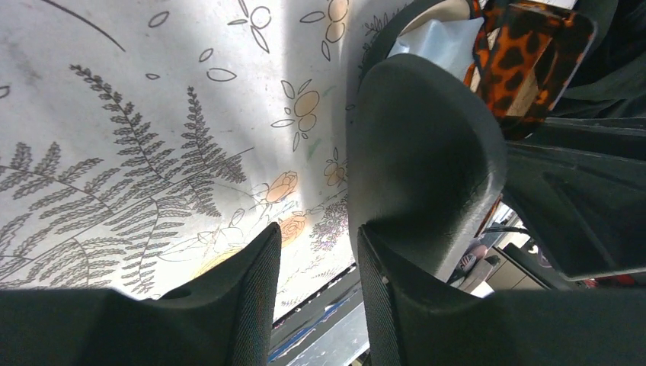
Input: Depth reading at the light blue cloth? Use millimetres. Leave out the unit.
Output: 147
